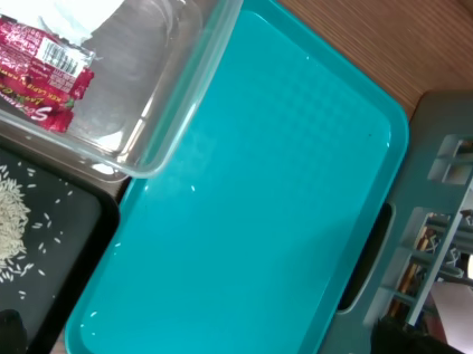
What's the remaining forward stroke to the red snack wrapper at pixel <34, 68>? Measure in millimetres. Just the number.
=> 216
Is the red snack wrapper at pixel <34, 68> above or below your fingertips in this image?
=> above
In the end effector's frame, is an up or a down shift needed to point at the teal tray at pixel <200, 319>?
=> down
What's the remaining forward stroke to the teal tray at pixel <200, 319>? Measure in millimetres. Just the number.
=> 231
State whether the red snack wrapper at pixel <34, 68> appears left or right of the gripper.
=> left
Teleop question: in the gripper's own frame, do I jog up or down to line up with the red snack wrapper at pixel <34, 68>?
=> up
